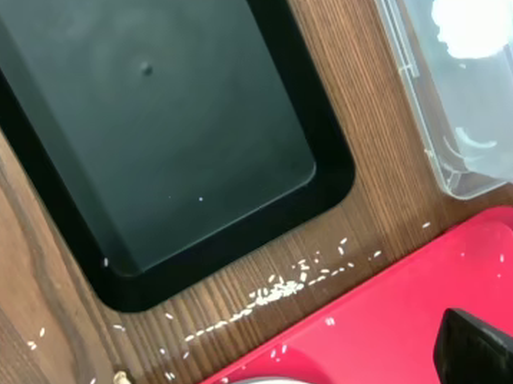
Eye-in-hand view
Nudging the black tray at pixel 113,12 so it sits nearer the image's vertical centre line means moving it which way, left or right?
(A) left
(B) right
(B) right
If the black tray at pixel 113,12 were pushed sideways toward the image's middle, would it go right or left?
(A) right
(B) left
(A) right
